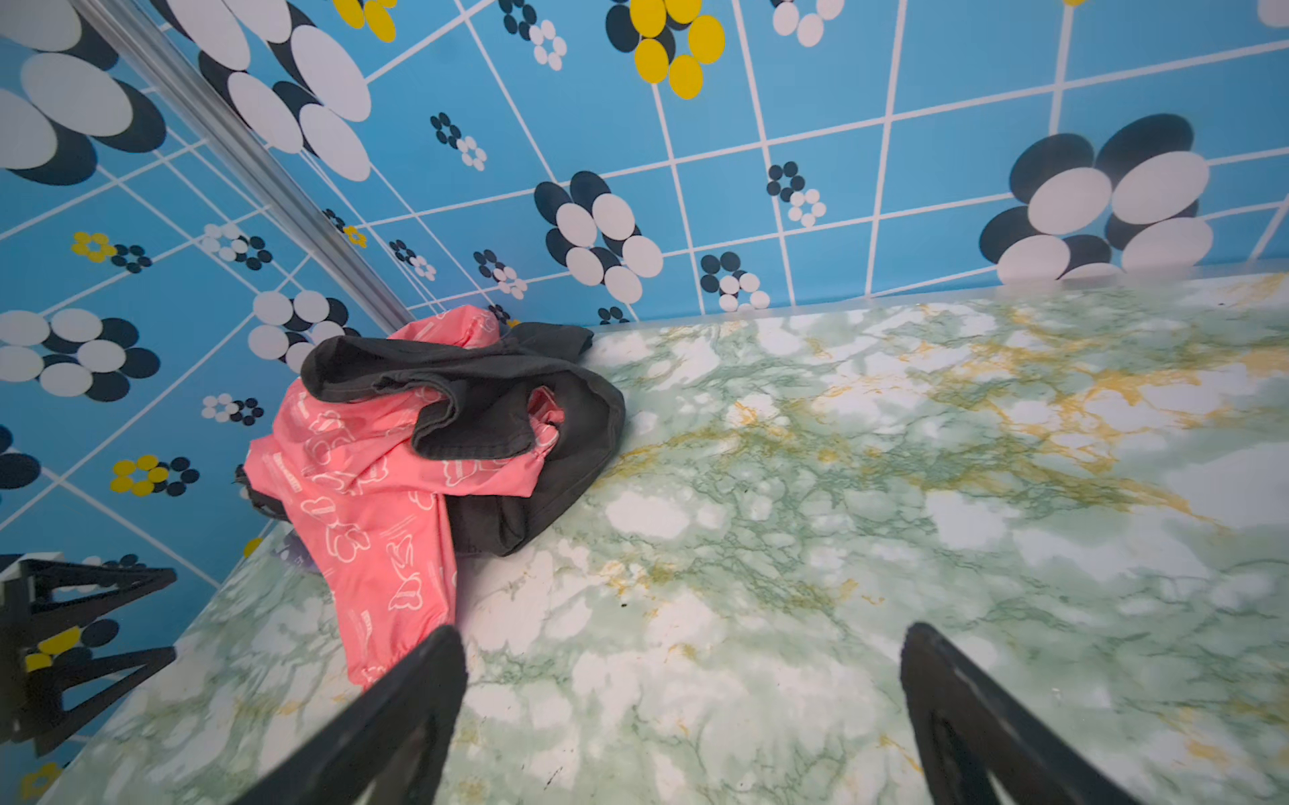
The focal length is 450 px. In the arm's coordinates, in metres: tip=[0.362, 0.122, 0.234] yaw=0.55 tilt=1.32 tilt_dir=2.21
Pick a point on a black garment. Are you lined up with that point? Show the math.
Black garment: at (476, 423)
Spot straight below the gripper: below the picture
Offset right in the picture ≈ -0.238 m
Offset up in the picture ≈ 0.256 m
Picture right, in the arm's axes = (cos(yaw), sin(yaw)) = (cos(0.55), sin(0.55)) = (0.853, 0.523)
Picture up, in the arm's axes = (-sin(yaw), cos(yaw)) = (-0.523, 0.853)
Move = offset right * picture right + offset up * picture up = -0.238 * (0.853, 0.523) + 0.256 * (-0.523, 0.853) = (-0.337, 0.094) m
Goal = tip + move = (0.362, 0.122) + (-0.337, 0.094) = (0.025, 0.216) m
Length of the move = sqrt((-0.337)^2 + 0.094^2) = 0.350 m
Lined up (within 0.02 m)? 0.350 >= 0.02, so no
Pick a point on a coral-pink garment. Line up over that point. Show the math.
Coral-pink garment: at (360, 493)
Spot straight below the gripper: below the picture
Offset right in the picture ≈ -0.331 m
Offset up in the picture ≈ 0.199 m
Picture right, in the arm's axes = (cos(yaw), sin(yaw)) = (cos(0.55), sin(0.55)) = (0.853, 0.523)
Picture up, in the arm's axes = (-sin(yaw), cos(yaw)) = (-0.523, 0.853)
Move = offset right * picture right + offset up * picture up = -0.331 * (0.853, 0.523) + 0.199 * (-0.523, 0.853) = (-0.386, -0.003) m
Goal = tip + move = (0.362, 0.122) + (-0.386, -0.003) = (-0.024, 0.119) m
Length of the move = sqrt((-0.386)^2 + (-0.003)^2) = 0.386 m
Lined up before the move (within 0.02 m)? 0.386 >= 0.02, so no
